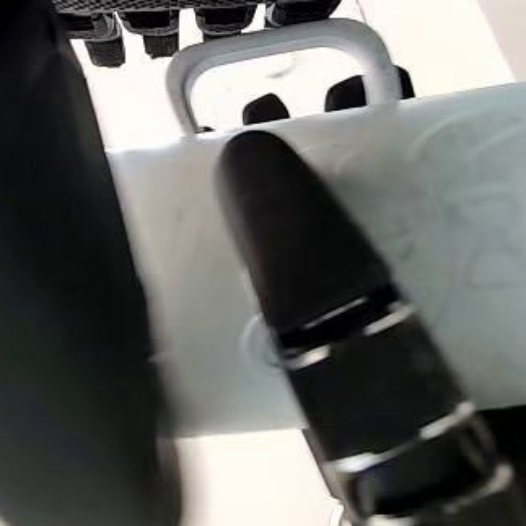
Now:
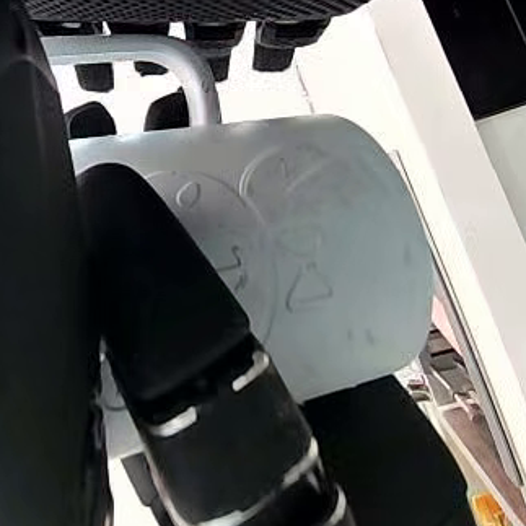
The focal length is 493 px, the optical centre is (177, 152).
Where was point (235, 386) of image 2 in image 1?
moved
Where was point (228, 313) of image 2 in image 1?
on the gripper
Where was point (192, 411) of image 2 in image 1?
moved
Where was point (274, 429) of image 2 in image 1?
on the gripper
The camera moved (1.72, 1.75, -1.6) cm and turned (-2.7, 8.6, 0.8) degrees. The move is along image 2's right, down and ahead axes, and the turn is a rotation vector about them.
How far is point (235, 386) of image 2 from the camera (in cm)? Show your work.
In image 1: it moved, so can't triangulate
Depth by eye: about 6.7 cm
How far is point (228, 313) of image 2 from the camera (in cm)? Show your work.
In image 1: it moves with the camera, so can't triangulate
Depth by eye: about 7.1 cm
